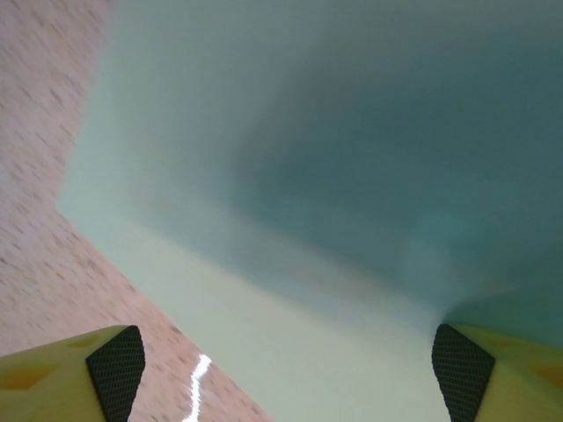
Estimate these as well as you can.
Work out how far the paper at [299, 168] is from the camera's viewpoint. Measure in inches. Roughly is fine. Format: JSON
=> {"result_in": 4}
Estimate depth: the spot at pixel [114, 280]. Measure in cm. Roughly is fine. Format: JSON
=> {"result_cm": 14}
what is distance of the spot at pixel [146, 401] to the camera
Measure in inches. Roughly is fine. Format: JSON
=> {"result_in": 6}
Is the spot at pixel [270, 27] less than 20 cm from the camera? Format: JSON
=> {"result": true}
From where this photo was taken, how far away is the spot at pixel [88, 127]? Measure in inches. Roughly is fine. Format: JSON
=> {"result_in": 5}
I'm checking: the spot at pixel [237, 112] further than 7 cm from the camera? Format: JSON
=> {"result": true}
